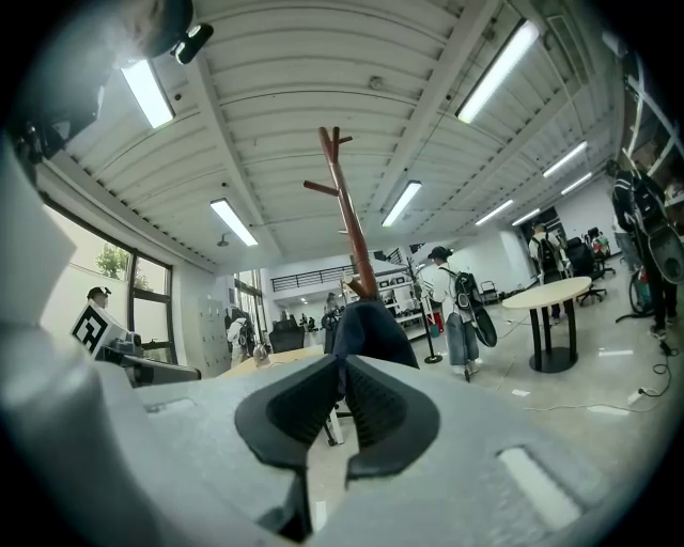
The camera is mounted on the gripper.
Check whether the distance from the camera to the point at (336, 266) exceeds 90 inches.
Yes
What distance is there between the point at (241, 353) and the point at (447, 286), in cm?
I'd say 337.5 centimeters.
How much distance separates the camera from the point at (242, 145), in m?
The depth is 1.214 meters.
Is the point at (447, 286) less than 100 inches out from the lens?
Yes
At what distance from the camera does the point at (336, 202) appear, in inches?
The point at (336, 202) sits about 101.2 inches away.
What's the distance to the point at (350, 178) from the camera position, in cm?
Roughly 209.6 centimeters.
